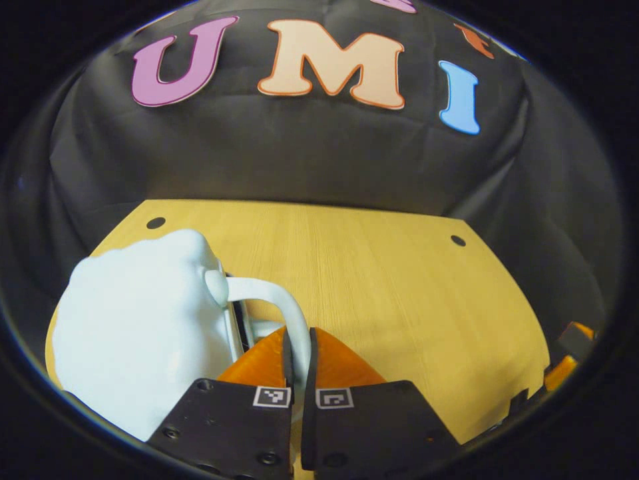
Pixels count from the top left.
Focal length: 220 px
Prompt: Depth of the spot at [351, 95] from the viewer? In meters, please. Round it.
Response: I'd estimate 0.37 m.

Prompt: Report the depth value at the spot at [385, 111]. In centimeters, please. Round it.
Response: Somewhere near 41 cm.

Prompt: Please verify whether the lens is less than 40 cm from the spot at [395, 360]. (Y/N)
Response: Y

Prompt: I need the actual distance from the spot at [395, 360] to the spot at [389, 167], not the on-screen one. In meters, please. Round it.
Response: Looks like 0.50 m.

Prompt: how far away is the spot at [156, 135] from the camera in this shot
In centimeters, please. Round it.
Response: It's 36 cm away.

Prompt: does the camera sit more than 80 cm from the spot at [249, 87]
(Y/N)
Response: N

